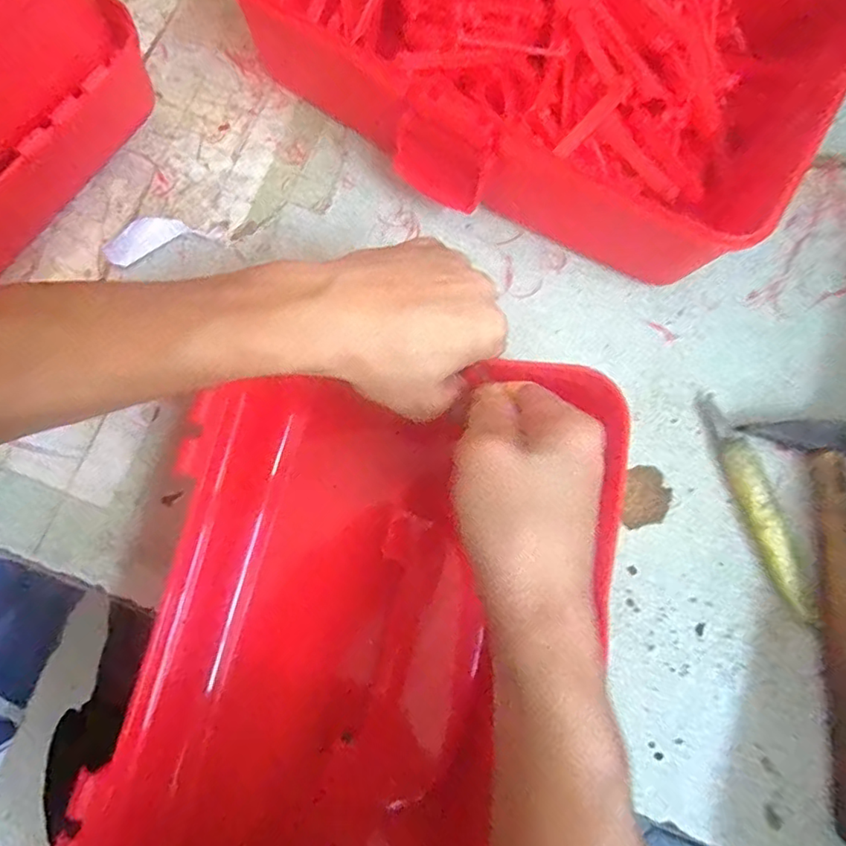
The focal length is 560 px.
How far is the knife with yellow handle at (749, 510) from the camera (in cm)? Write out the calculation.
Edges: (709, 395), (808, 626)
Actual size ≈ 15.1 cm
Apparent size = √((808 - 709)² + (626 - 395)²) = 251 px
Distance from the camera = focal length × actual size / apparent size = 560 × 15.1 / 251 = 33.7 cm
